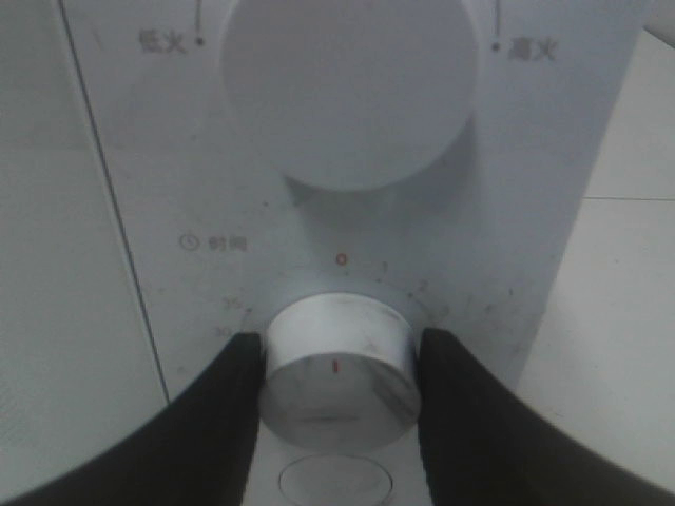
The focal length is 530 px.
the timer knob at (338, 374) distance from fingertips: 1.2 centimetres
